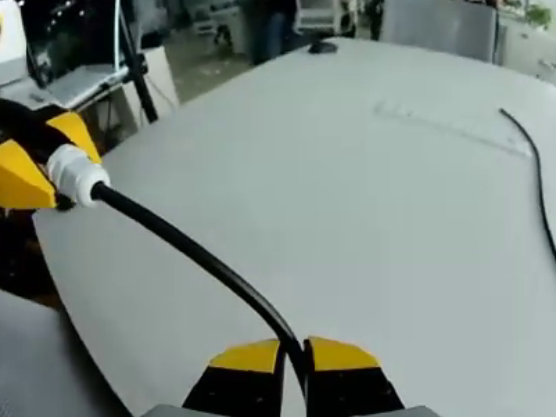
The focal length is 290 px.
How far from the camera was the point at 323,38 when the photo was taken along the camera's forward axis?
2611 millimetres

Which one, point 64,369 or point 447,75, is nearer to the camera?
point 64,369

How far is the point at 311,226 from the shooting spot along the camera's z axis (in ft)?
1.071

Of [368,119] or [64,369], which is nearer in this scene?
[64,369]

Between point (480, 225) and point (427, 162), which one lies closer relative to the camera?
point (480, 225)

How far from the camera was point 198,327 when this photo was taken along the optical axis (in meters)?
0.253

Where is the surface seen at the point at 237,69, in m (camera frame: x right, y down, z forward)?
(-0.503, -1.705, 3.315)

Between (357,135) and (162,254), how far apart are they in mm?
341

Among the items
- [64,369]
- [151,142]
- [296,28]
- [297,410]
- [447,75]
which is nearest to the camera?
[297,410]

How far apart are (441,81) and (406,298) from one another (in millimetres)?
617

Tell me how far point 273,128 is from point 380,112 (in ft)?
0.659

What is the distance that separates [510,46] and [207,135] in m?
3.288

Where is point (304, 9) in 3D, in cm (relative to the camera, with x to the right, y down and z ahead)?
(25.6, -198.9, 243.5)

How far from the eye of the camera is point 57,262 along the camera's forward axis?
34.1 centimetres

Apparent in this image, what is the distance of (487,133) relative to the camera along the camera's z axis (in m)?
0.411

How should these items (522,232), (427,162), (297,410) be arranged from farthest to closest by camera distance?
1. (427,162)
2. (522,232)
3. (297,410)

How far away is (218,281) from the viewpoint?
0.289m

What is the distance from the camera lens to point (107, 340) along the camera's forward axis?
0.248 m

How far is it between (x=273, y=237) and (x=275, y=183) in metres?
0.095

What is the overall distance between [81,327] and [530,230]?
536 millimetres

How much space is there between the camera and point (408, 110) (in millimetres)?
500

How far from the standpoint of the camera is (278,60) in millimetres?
871

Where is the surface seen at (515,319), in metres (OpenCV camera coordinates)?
(0.218, 0.106, 0.192)
